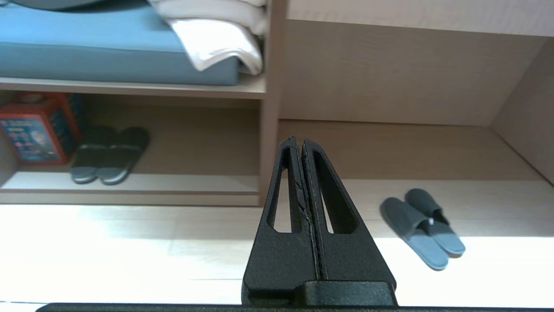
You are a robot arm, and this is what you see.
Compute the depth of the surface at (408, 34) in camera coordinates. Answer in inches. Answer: approx. 44.4 in
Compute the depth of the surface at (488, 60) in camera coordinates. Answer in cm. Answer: approx. 121.4 cm
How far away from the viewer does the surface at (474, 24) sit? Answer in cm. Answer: approx. 59.6 cm
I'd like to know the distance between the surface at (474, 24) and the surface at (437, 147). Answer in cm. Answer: approx. 78.6 cm
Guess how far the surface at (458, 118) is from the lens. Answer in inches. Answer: approx. 55.1 in
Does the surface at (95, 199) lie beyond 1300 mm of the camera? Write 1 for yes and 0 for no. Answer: 0
